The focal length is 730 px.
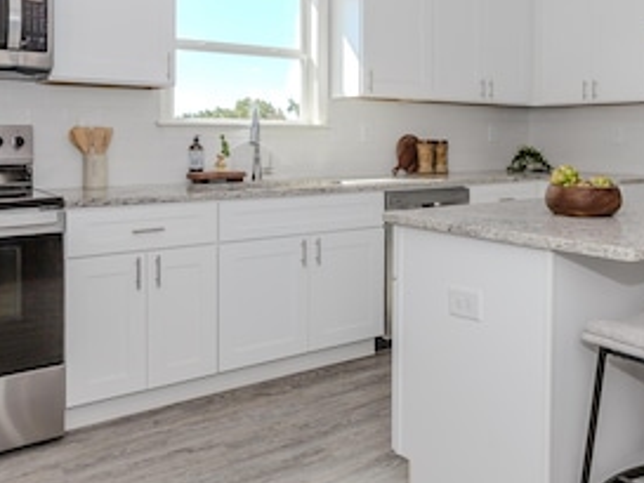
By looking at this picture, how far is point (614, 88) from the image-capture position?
4318mm

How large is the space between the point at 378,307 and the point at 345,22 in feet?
5.34

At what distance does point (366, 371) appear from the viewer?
3664 mm

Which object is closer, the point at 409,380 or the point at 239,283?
the point at 409,380

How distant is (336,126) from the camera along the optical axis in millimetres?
4292

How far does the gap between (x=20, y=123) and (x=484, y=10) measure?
280 centimetres

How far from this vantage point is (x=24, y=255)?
2784mm

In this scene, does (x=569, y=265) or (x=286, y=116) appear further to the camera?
(x=286, y=116)

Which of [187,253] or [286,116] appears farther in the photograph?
[286,116]

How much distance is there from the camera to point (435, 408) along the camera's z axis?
7.60ft

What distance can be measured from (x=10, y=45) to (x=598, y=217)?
2.30 meters

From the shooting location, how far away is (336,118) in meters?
4.29

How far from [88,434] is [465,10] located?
3123mm

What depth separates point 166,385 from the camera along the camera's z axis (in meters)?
3.27

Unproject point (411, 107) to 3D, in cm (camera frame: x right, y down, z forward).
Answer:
(59, -87, 460)

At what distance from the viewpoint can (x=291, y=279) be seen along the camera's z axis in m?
3.51

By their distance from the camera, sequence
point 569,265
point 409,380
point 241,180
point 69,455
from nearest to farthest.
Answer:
point 569,265 < point 409,380 < point 69,455 < point 241,180

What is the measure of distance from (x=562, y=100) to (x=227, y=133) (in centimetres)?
225

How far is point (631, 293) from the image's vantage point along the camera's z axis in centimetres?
207

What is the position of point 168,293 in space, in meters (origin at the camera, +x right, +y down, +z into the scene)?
(-0.62, 0.20, 3.19)

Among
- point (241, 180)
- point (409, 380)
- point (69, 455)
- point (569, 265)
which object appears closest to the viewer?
point (569, 265)

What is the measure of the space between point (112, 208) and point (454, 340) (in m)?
1.52

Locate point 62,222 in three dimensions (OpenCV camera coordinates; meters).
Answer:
(-0.94, -0.09, 2.84)
